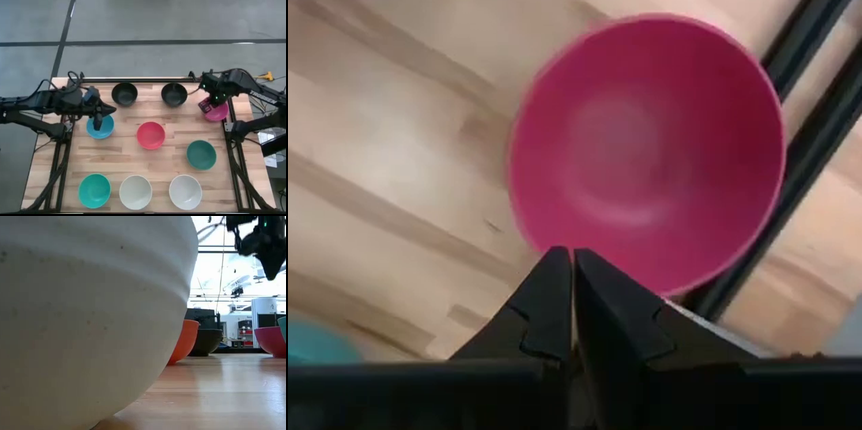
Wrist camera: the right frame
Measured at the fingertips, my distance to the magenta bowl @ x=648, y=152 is 20.2 cm.
